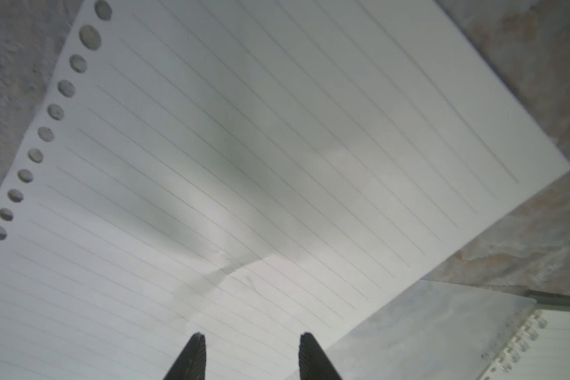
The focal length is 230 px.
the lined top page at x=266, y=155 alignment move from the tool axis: Right by 0.3 inches, up by 2.4 inches
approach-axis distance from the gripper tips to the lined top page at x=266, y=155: 1.8 inches
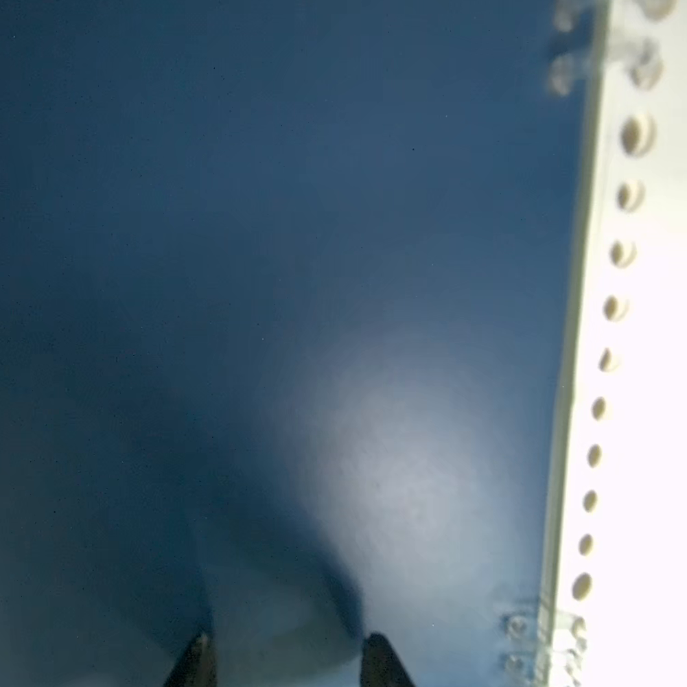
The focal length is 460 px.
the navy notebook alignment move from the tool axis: Left by 1.2 inches, up by 2.8 inches
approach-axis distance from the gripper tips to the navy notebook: 0.7 inches
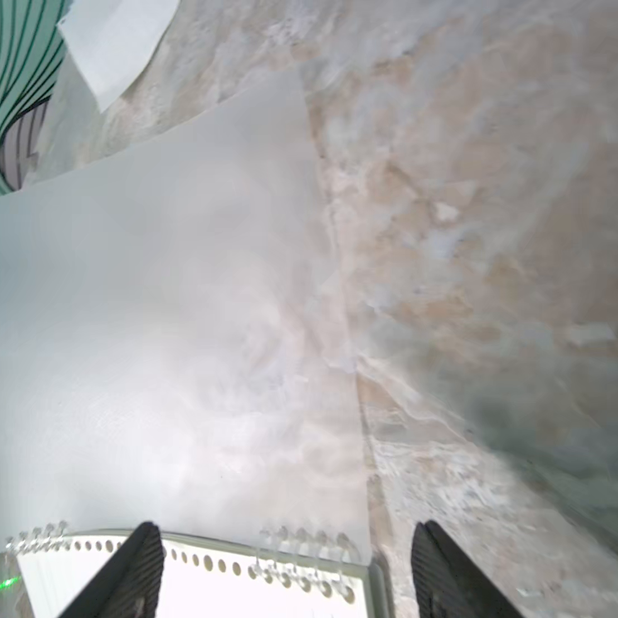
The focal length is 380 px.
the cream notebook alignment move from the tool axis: Left by 0.2 inches, down by 3.2 inches
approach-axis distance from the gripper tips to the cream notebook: 1.2 inches
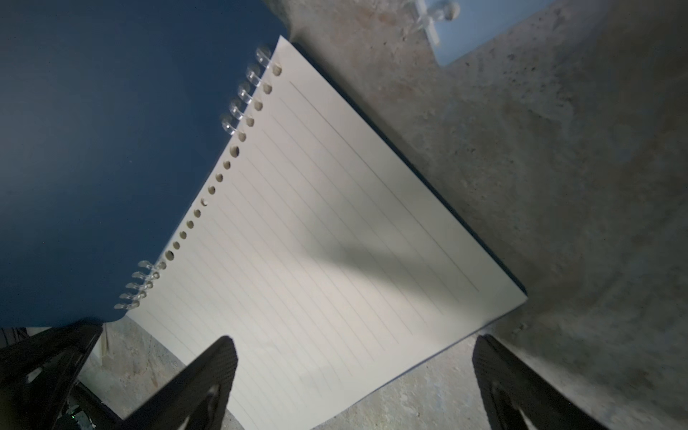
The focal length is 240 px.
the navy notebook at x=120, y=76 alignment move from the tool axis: Left by 3.4 inches, up by 3.5 inches
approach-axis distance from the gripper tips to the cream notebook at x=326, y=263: 1.7 inches
